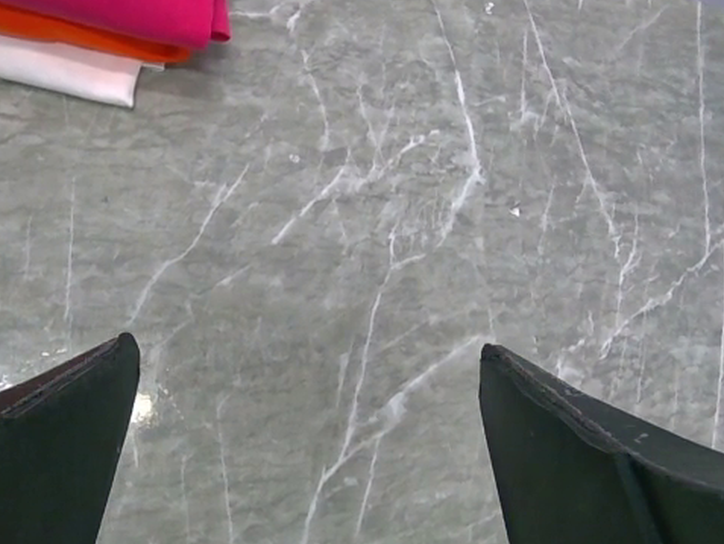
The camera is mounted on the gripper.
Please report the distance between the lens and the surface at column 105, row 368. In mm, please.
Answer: 125
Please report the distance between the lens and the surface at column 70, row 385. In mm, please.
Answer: 108
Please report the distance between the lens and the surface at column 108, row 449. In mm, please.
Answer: 127
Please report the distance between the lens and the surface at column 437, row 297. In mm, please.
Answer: 416
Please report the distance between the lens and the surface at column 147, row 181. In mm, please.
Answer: 367
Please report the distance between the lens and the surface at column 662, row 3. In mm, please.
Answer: 636
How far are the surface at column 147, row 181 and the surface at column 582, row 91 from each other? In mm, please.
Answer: 389
